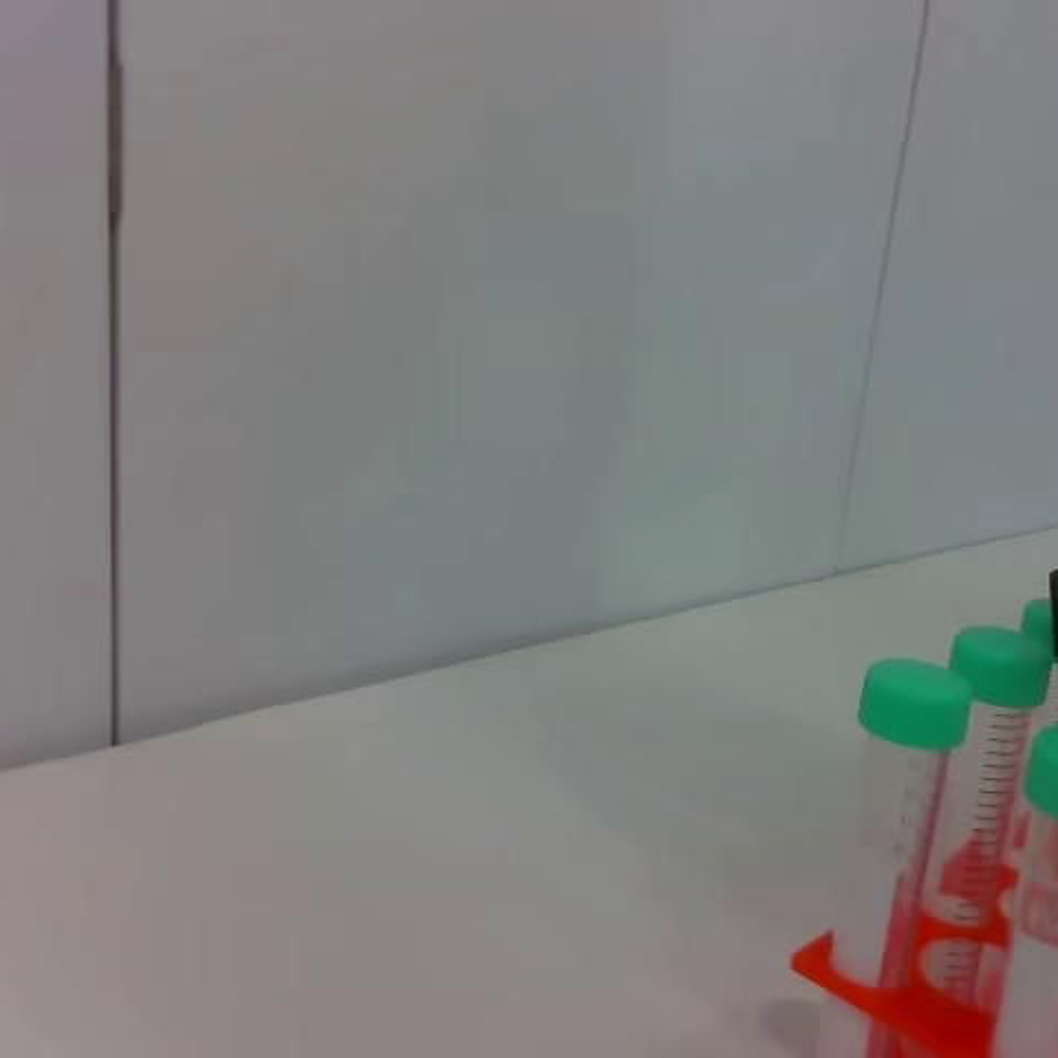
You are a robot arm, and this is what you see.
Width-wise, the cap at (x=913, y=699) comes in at 0.8 inches.
